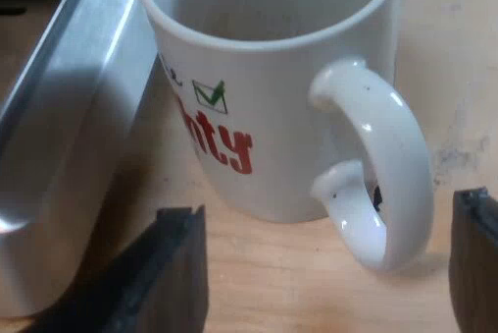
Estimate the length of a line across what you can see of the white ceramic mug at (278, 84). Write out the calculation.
Physical size: about 7.3 cm
Edge pixels: (178, 98), (394, 70)
Apparent size = sqrt((394 - 178)^2 + (98 - 70)^2) = 218 px
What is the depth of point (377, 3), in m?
0.17
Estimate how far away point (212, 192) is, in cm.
24.3
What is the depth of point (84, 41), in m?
0.23
